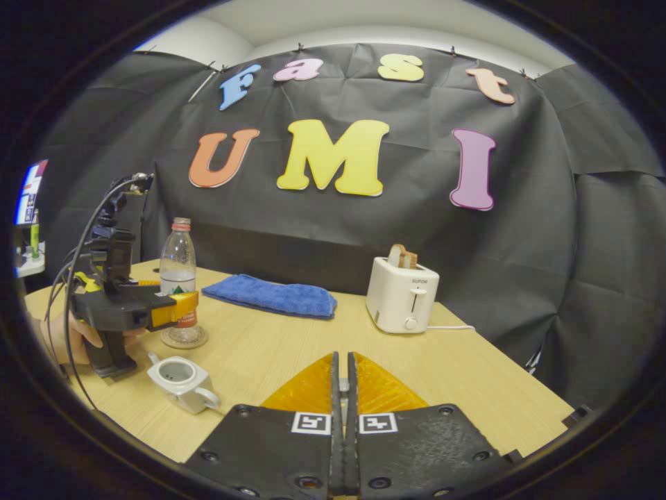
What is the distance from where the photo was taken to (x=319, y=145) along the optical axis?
69.0 cm

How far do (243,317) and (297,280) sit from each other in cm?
28.6

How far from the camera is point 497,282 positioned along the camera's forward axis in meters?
0.54

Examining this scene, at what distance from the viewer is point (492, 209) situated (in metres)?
0.53

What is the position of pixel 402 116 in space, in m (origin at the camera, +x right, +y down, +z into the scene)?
(0.234, -0.537, 0.630)

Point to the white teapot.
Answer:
(180, 378)

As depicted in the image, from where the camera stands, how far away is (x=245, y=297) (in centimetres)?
52.3

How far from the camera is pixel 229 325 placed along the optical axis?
0.40 meters

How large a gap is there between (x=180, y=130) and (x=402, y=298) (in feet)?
4.48

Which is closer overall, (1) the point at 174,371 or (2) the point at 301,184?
(1) the point at 174,371

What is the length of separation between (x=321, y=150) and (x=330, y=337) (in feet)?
2.10

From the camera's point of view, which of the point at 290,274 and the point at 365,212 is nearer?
the point at 365,212

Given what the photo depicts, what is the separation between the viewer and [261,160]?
729mm

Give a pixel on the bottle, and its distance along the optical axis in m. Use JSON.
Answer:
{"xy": [179, 267], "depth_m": 0.275}

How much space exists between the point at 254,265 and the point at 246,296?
227mm

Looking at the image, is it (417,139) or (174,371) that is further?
(417,139)

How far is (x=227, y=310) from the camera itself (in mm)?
473

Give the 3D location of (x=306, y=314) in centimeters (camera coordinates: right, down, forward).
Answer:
(-6.1, 16.8, 49.6)

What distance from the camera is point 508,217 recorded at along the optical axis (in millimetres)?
515
